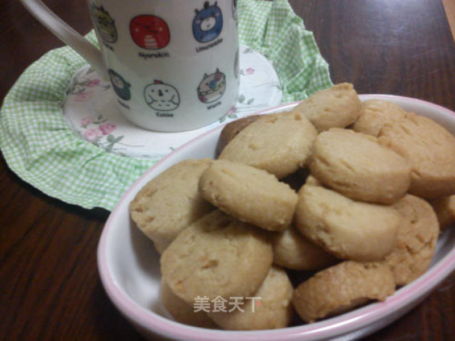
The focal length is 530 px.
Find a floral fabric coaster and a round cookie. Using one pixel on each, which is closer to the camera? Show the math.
Floral fabric coaster: at (157, 145), depth: about 32.3 cm
Round cookie: at (216, 258), depth: about 20.7 cm
Compare the depths: 20.7 < 32.3
Answer: round cookie
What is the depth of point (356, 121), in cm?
24.6
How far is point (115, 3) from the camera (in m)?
0.264
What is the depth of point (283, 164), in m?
0.223
